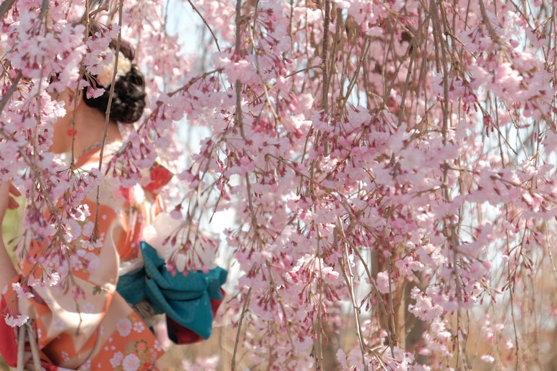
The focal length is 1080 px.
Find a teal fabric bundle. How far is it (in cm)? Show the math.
Pixel: (174, 292)
Edges: (125, 274), (211, 306)
Size in the image = sqrt((211 - 125)^2 + (306 - 274)^2) = 92 px
Real size: about 21.2 cm
Depth = focal length * real size / size in the image = 1080 * 21.2 / 92 = 248.9 cm
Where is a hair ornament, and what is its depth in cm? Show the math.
Pixel: (110, 68)
Edges: (99, 84), (125, 55)
Size in the image = sqrt((125 - 99)^2 + (84 - 55)^2) = 39 px
Real size: about 8.9 cm
Depth = focal length * real size / size in the image = 1080 * 8.9 / 39 = 246.5 cm
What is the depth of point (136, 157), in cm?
180.3
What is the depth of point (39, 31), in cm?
169.6
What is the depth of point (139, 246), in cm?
251.0
